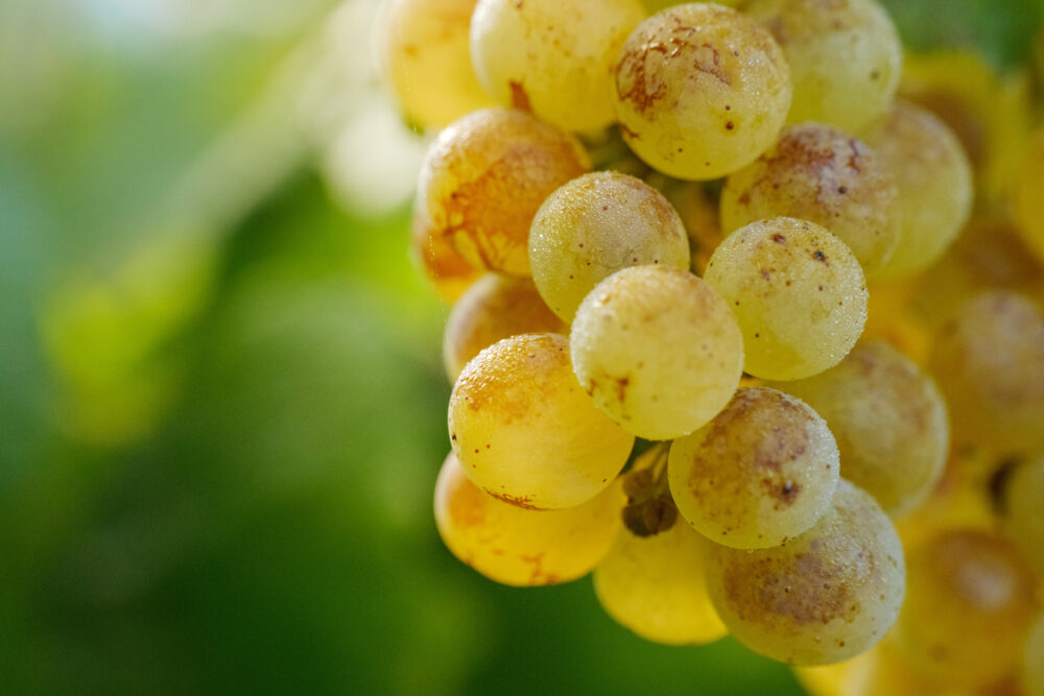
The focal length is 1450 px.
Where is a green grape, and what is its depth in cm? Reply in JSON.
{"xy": [813, 585], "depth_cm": 11.3}
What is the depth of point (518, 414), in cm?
10.7
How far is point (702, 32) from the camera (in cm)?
11.3
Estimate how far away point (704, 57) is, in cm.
11.3
